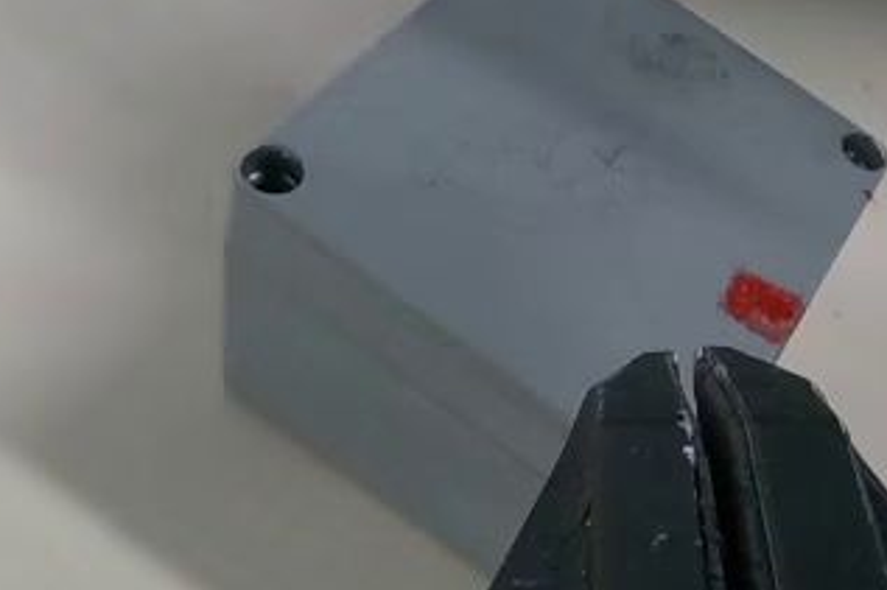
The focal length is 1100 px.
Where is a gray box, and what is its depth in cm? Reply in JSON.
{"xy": [555, 183], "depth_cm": 15.4}
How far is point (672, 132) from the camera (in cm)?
16.7
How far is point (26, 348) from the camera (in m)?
0.17
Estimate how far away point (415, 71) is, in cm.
15.7
